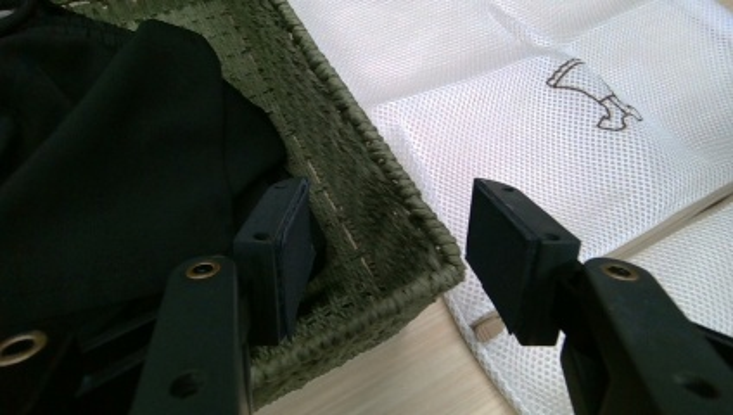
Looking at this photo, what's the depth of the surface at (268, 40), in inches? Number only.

9.1

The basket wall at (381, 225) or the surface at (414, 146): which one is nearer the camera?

basket wall at (381, 225)

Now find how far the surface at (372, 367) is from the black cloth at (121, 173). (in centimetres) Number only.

16.9

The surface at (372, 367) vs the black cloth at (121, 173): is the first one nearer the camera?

No.

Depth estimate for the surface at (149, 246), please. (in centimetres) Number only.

17.4

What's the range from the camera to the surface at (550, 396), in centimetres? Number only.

21.6

